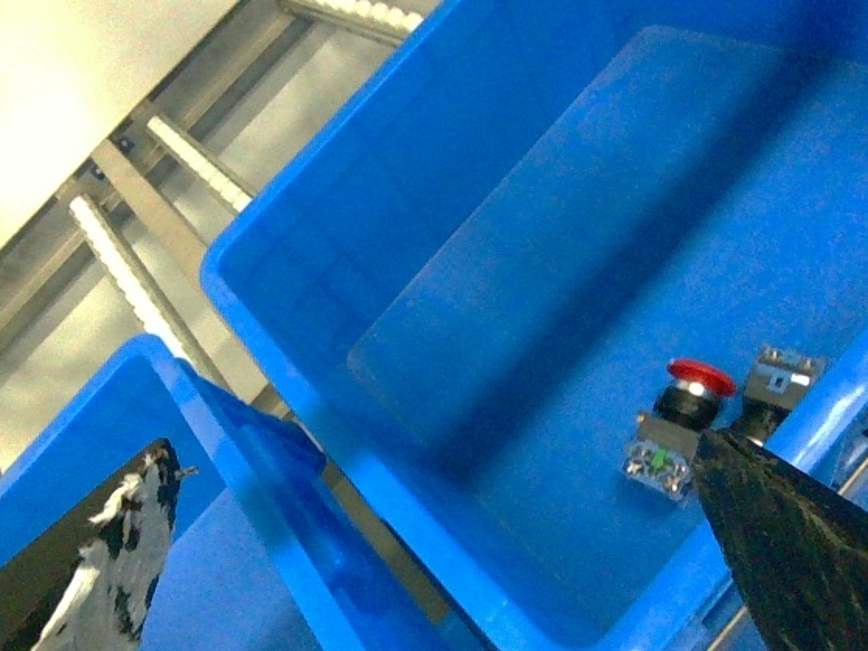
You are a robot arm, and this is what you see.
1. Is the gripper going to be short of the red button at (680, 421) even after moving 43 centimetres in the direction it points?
No.
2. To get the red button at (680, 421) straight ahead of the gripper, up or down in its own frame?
Down.
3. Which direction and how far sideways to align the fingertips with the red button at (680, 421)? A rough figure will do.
0.15 metres right.
